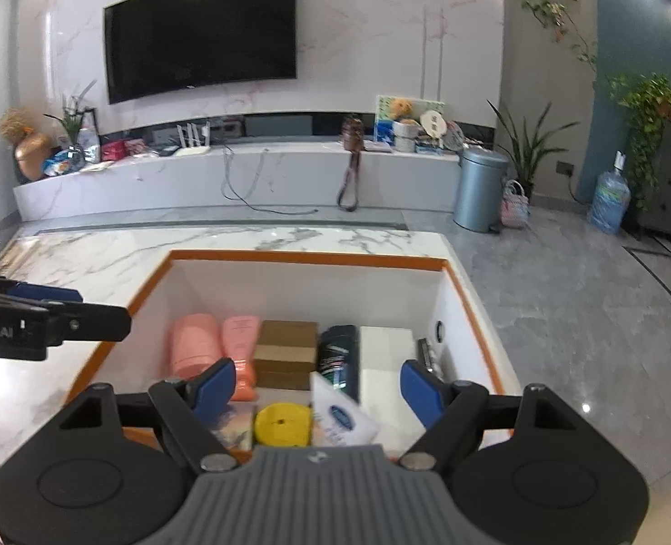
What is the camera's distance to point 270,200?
1.816m

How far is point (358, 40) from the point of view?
5.134ft

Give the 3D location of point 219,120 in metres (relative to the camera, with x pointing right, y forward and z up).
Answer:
(-0.682, 1.806, 0.914)

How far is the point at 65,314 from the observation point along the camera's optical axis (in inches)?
4.62

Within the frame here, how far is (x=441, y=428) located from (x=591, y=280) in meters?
1.724

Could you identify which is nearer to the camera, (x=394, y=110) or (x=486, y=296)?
(x=486, y=296)

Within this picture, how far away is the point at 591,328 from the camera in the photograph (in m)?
1.015

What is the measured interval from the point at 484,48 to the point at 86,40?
98.70 inches

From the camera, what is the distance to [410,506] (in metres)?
0.043

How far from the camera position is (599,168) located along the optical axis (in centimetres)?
184.3

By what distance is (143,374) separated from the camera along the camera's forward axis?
27.5 centimetres

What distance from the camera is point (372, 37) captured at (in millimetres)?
1556

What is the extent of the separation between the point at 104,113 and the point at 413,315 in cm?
240.5

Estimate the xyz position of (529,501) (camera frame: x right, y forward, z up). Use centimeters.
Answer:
(3.3, 4.1, -3.8)

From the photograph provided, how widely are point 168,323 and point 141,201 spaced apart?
1.852m

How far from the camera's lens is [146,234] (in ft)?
2.080

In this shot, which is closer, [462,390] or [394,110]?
[462,390]

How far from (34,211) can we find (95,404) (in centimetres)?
287.5

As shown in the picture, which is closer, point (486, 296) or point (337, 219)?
point (486, 296)

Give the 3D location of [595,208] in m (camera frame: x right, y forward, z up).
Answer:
(1.850, 1.862, 0.471)

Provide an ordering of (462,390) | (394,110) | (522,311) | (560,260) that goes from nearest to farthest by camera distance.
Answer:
1. (462,390)
2. (522,311)
3. (560,260)
4. (394,110)

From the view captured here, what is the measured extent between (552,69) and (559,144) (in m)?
0.517

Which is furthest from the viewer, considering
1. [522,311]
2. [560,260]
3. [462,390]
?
[560,260]
